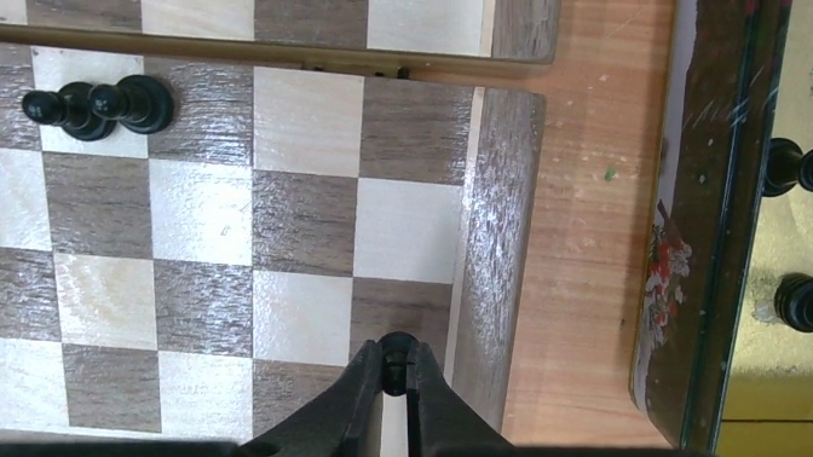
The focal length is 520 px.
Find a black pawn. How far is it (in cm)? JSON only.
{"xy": [133, 102], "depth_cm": 13.6}
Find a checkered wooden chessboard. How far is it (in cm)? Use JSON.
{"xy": [161, 277], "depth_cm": 15.9}
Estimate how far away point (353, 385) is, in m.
0.106
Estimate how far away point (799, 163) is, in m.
0.151
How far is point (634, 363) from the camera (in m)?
0.191
